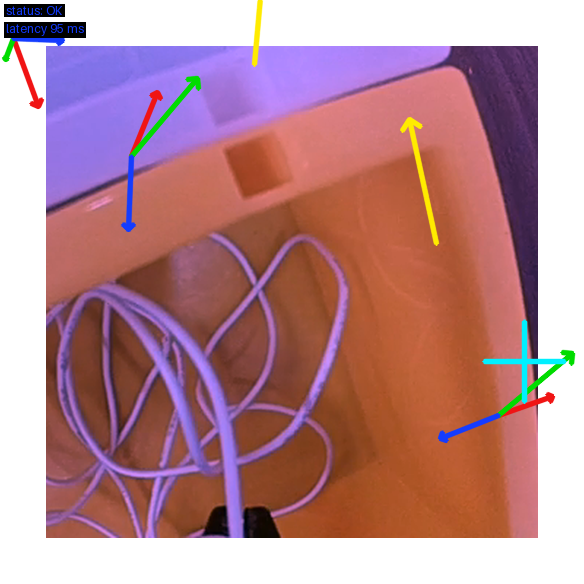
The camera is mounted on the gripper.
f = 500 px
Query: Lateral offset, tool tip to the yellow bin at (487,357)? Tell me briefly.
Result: My estimate is 39 millimetres to the right.
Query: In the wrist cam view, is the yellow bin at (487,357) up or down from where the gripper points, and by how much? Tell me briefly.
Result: The yellow bin at (487,357) is 45 millimetres up.
